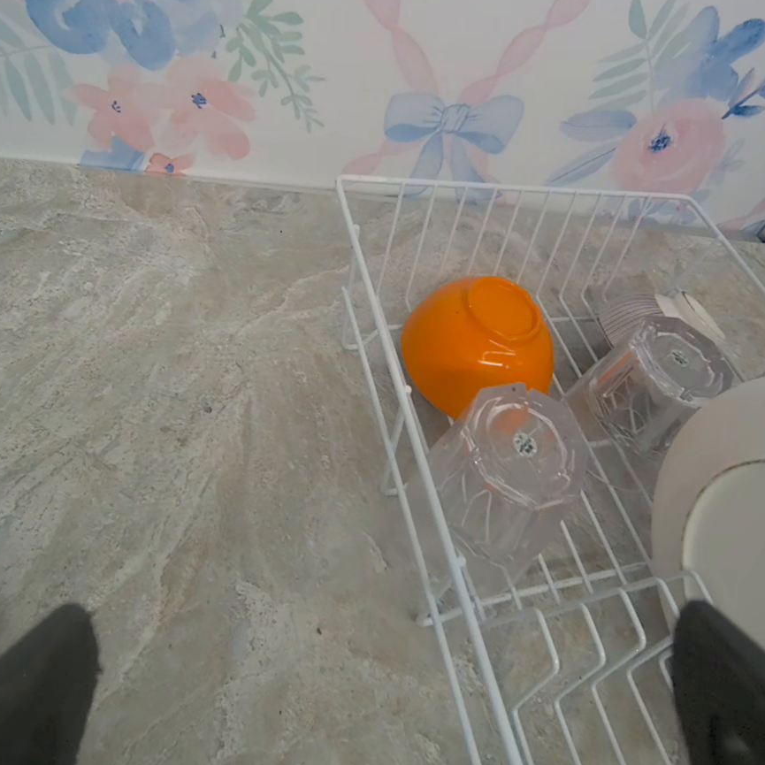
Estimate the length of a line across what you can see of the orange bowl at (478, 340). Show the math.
Actual span ≈ 10.2 cm
Edge pixels: (404, 364), (545, 323)
Span in pixels = √((545 − 404)² + (364 − 323)²) = 147 px
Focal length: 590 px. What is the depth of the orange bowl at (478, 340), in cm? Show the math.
Distance from the camera = focal length × actual span / span in pixels = 590 × 10.2 / 147 = 40.9 cm
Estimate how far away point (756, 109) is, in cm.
66.3
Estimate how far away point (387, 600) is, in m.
0.34
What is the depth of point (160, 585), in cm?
31.6
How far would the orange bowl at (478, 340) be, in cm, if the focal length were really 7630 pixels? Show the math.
Distance from the camera = focal length × actual span / span in pixels = 7630 × 10.2 / 147 = 529.4 cm
